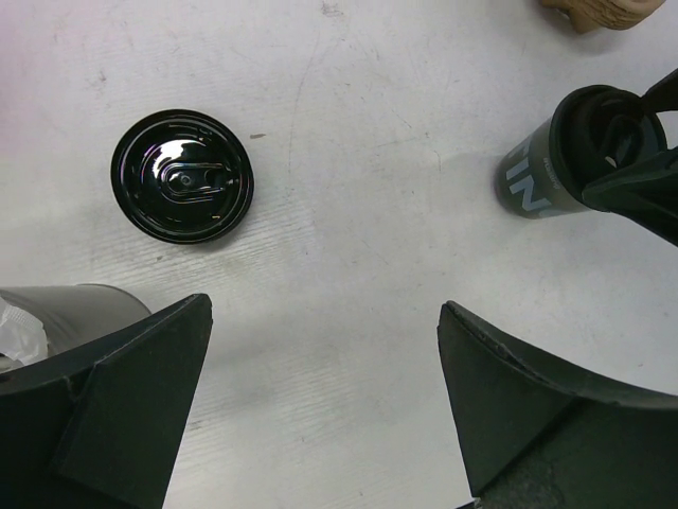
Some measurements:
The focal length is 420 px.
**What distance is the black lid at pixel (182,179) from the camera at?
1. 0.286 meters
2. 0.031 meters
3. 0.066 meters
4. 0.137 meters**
1

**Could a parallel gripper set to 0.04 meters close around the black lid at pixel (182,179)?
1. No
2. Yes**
1

